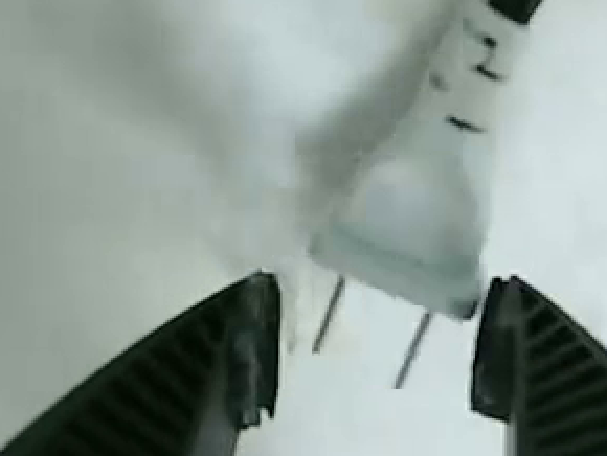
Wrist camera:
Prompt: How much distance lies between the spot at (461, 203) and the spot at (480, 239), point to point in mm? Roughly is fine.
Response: 6mm.

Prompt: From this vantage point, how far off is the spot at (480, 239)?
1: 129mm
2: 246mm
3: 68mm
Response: 1

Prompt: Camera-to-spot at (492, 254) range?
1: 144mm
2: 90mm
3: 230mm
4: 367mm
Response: 1

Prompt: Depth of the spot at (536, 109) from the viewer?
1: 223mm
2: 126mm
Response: 2

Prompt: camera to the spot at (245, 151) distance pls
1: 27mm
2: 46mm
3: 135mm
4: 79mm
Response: 3

